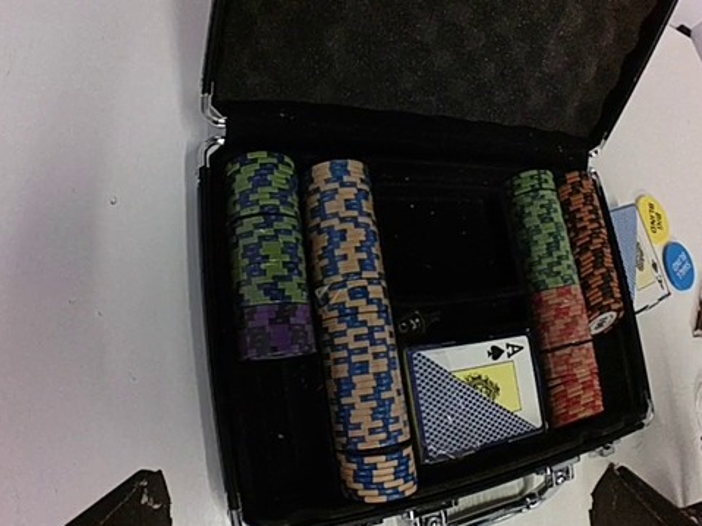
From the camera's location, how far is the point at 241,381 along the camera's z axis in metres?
0.234

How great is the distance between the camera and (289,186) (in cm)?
25.6

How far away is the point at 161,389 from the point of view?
246mm

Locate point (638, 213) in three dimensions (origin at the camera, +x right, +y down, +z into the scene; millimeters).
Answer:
(270, -46, 415)

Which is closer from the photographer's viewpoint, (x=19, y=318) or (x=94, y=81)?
(x=19, y=318)

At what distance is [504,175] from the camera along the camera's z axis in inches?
12.73

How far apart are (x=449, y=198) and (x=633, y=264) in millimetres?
178

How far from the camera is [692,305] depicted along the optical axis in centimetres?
41.9

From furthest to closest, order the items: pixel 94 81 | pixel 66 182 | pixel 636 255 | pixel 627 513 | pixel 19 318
pixel 636 255 > pixel 94 81 > pixel 66 182 > pixel 19 318 > pixel 627 513

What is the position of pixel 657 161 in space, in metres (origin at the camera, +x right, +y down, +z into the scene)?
(0.331, -0.109, 0.463)

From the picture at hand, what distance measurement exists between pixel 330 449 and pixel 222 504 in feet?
0.218

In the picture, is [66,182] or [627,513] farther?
[66,182]

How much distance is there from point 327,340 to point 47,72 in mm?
246

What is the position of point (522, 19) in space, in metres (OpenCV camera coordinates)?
(0.105, -0.151, 0.272)

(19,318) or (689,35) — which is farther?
(689,35)

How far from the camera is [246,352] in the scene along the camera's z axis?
0.230 m

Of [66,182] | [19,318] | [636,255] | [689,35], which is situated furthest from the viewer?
[689,35]

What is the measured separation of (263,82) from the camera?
261 millimetres

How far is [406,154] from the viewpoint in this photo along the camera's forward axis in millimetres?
294

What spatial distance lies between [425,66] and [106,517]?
10.94 inches

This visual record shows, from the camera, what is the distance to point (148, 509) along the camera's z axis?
8.8cm

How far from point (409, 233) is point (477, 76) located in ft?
0.362

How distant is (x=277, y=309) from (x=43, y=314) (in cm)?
13.1
